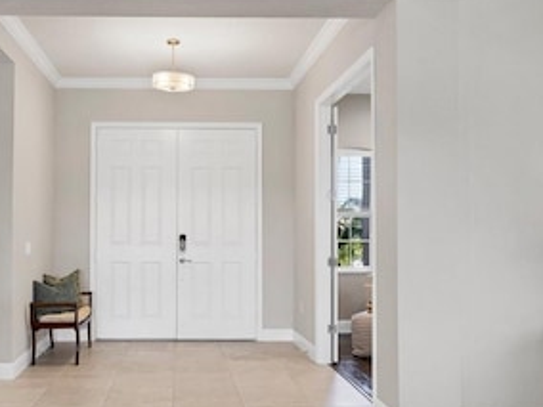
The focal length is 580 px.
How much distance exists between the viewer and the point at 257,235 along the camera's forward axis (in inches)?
257

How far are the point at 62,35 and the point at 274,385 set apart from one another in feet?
11.2

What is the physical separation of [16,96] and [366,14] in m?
2.84

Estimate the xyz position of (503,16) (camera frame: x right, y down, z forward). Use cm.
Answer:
(139, -114, 392)

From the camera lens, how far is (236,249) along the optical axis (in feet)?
21.3

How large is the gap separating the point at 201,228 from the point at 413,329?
10.8 feet

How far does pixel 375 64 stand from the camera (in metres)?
4.05

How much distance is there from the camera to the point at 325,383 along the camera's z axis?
4818 mm

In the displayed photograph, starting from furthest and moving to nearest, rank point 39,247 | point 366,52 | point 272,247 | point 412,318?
1. point 272,247
2. point 39,247
3. point 366,52
4. point 412,318

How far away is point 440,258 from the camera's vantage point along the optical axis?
12.1 feet

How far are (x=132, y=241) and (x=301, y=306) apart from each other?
6.40 feet

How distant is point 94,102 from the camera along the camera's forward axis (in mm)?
6255

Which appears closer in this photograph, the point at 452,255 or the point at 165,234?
the point at 452,255

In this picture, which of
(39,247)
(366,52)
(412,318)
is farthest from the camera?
(39,247)

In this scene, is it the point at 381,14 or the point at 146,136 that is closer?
the point at 381,14

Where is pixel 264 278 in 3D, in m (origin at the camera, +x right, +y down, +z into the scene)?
(-0.10, 0.83, 6.50)

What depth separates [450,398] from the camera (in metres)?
3.63

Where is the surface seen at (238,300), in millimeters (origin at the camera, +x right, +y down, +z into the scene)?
(-398, 1094, 6488)

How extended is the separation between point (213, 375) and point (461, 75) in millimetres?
2981

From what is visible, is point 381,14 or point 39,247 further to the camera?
point 39,247

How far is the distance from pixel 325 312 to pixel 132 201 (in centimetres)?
241

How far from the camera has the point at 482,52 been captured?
388 centimetres

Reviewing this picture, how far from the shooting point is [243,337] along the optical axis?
647cm
